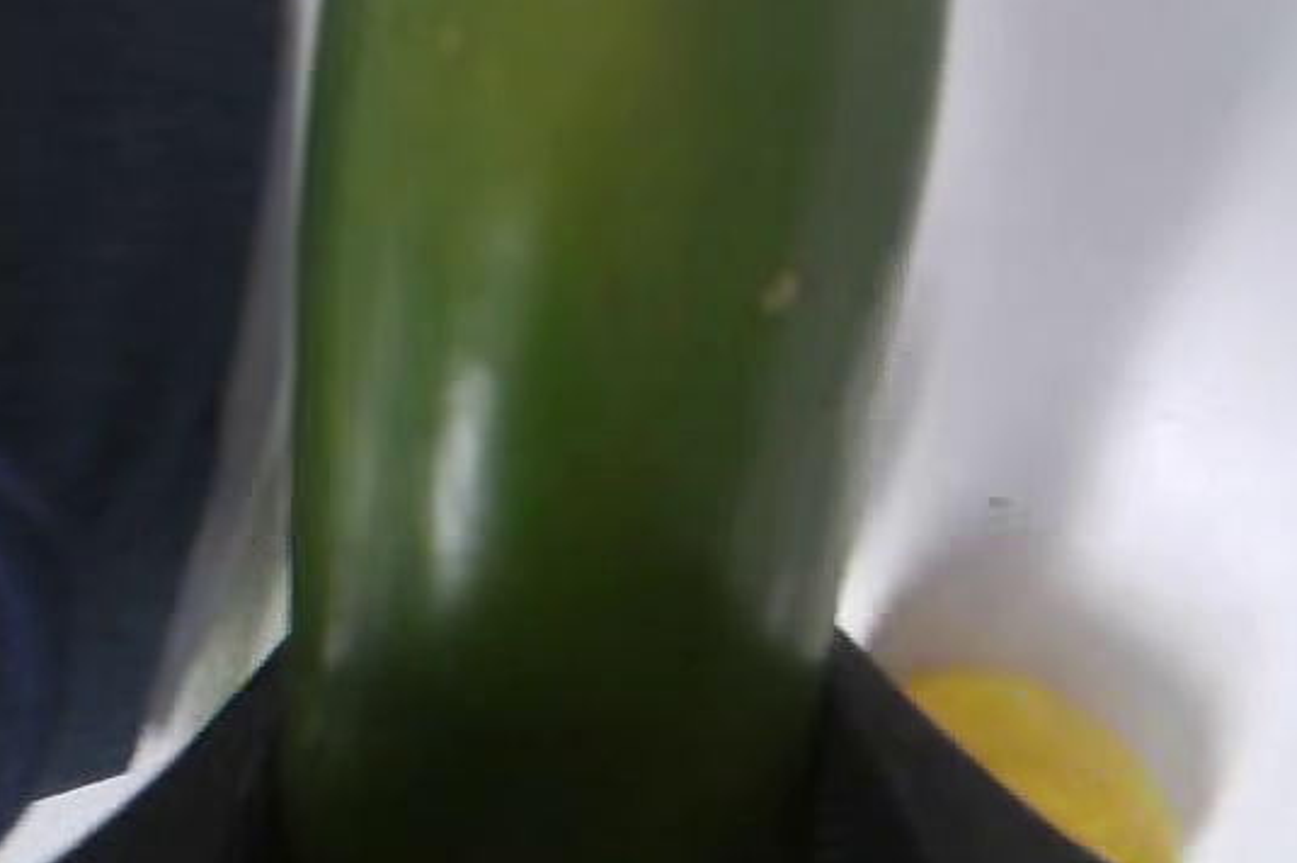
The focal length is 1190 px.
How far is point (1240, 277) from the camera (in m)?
0.209
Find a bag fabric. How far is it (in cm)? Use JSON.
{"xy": [32, 103], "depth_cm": 22.4}
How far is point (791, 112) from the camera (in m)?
0.069
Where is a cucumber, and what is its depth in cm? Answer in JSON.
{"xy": [619, 144], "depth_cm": 6.7}
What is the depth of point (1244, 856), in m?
0.226
